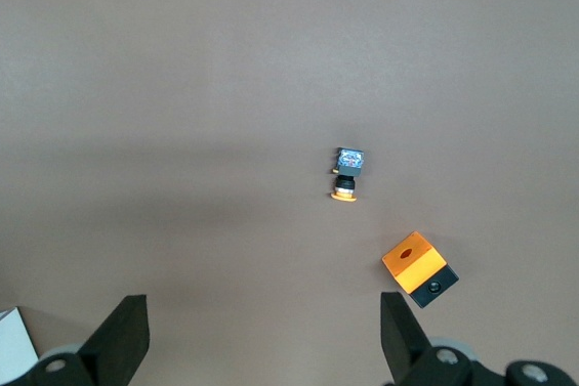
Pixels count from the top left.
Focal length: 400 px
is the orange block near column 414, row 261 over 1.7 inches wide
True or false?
True
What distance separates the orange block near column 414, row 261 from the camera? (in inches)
About 22.4 inches
